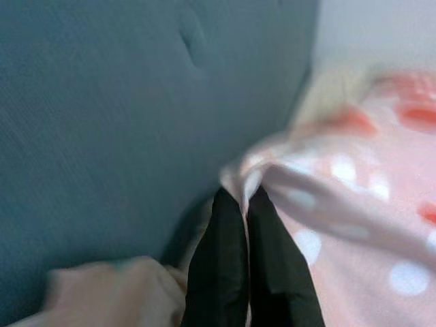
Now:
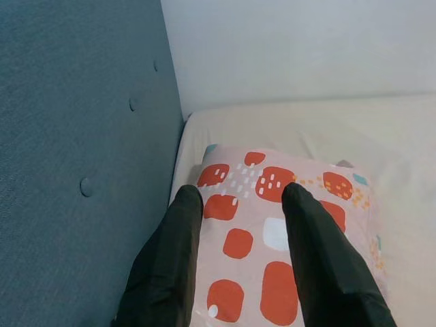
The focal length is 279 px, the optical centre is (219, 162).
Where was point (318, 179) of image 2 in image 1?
out of view
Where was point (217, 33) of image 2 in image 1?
out of view
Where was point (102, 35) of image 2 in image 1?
out of view
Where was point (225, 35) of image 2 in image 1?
out of view
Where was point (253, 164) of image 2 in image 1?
out of view
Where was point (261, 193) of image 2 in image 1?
out of view
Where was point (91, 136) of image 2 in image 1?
out of view
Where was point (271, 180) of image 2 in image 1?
out of view
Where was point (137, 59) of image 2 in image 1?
out of view
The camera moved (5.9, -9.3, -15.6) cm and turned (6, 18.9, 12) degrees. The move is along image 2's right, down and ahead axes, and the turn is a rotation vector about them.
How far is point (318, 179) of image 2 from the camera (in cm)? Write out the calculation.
Same point in image 1: out of view, so can't triangulate
Estimated depth ≈ 48.1 cm
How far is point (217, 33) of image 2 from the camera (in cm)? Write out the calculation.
Same point in image 1: out of view, so can't triangulate
Estimated depth ≈ 82.8 cm
